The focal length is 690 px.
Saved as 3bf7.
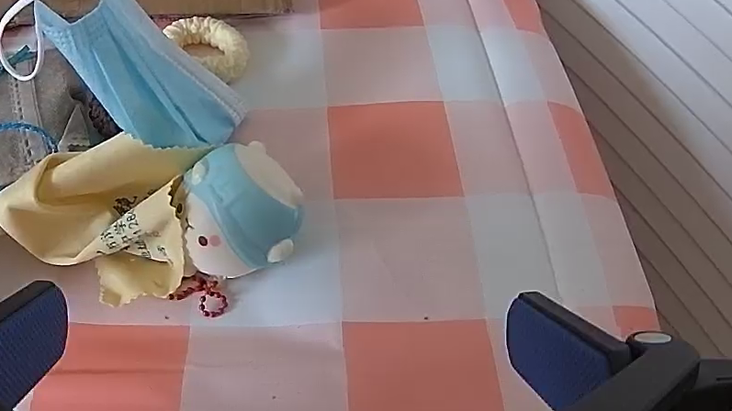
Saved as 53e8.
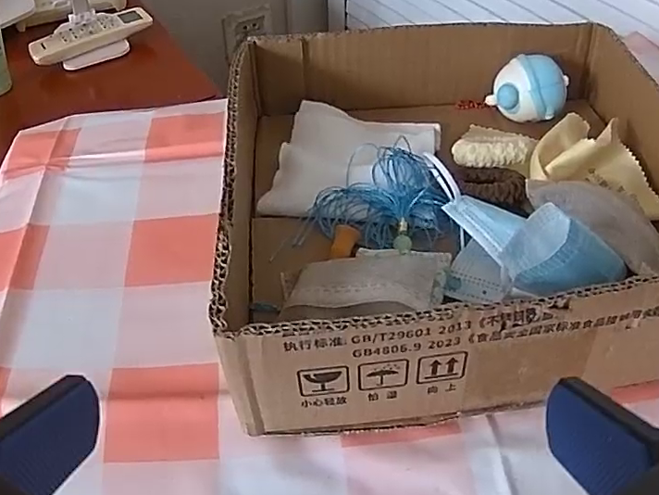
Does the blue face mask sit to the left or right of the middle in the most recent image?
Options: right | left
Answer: right
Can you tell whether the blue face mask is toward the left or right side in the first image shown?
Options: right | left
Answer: left
